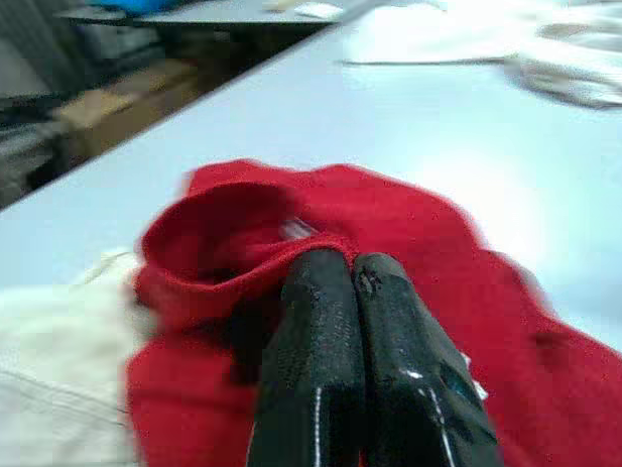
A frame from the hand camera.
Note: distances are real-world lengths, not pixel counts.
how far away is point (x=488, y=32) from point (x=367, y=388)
Just about 53.6 cm.
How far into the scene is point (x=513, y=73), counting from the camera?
About 43.7 cm from the camera.
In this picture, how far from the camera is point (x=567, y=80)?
Approximately 37.1 cm.
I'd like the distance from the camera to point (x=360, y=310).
It's 7.1 cm away.
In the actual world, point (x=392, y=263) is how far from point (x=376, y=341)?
2.2 cm or so.
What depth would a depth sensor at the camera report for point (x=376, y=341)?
6.2 cm, roughly.
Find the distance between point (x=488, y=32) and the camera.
Somewhere near 48.1 cm.
